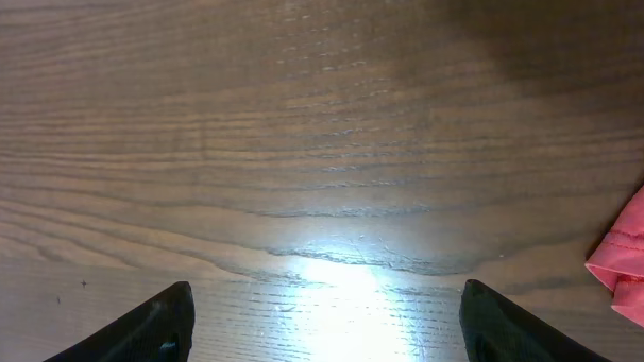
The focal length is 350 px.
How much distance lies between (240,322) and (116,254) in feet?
0.378

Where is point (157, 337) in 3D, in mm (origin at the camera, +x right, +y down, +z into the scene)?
(-36, 35, 76)

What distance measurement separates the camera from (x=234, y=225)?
23.2cm

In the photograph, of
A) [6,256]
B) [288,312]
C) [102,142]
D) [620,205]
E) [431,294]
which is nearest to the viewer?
[620,205]

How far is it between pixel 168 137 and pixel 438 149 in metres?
0.177

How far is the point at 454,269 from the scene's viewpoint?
0.631 feet

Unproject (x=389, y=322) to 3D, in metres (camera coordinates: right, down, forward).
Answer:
(0.041, 0.086, 0.209)

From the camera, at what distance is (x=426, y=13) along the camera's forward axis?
177mm

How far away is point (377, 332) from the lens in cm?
21.2

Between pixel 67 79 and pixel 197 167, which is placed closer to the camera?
pixel 197 167

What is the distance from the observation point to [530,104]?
16.9 cm

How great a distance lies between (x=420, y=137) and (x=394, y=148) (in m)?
0.015

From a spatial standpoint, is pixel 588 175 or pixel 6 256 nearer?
pixel 588 175

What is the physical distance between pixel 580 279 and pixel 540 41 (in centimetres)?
12.1

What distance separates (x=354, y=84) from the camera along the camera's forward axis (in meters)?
0.194

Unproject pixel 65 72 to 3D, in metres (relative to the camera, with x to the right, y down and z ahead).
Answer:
(-0.191, -0.081, 0.257)

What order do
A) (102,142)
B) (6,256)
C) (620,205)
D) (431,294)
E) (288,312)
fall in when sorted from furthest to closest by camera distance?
(6,256) > (102,142) > (288,312) > (431,294) > (620,205)

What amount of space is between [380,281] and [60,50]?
0.927 feet

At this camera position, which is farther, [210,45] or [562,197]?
[210,45]

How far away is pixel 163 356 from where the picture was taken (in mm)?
82

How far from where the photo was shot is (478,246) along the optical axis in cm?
18.7

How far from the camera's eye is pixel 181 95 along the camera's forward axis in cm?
23.0

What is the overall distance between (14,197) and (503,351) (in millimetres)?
377
